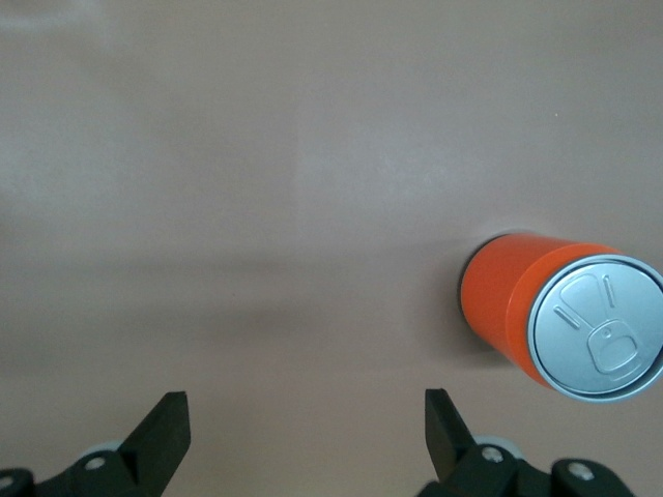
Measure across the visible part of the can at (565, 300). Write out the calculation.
Actual size ≈ 16.4 cm
Edge pixels: (552, 387), (574, 242)
Apparent size = √((574 - 552)² + (387 - 242)²) = 147 px
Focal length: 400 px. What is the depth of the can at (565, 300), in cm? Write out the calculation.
Distance = focal length × actual size / apparent size = 400 × 16.4 / 147 = 44.6 cm
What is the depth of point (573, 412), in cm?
65.2
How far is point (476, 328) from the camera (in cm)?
59.0
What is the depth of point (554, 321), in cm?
42.6
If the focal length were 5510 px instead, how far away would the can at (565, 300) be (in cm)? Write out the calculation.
Distance = focal length × actual size / apparent size = 5510 × 16.4 / 147 = 614.7 cm
